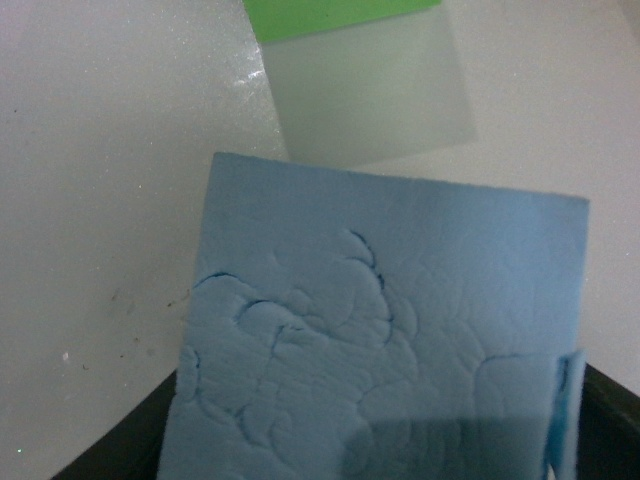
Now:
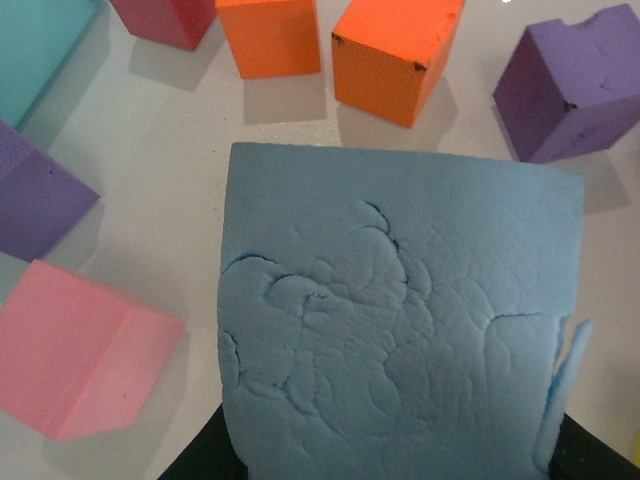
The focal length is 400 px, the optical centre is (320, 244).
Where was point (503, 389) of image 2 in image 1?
on the gripper
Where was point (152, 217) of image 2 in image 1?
out of view
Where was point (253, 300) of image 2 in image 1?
moved
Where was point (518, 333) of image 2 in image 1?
moved
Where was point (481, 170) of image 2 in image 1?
moved
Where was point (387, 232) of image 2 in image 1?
moved
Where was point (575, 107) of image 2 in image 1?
out of view
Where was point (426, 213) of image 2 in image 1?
moved
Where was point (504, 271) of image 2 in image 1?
moved
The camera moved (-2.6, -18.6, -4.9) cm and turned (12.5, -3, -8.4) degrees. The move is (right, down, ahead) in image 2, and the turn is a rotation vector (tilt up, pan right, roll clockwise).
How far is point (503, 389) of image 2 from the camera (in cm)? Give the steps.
Match in image 1: it moves with the camera, so can't triangulate
Estimated depth ~ 6.0 cm
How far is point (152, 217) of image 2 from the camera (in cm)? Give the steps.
Match in image 1: out of view, so can't triangulate
Estimated depth ~ 27.0 cm
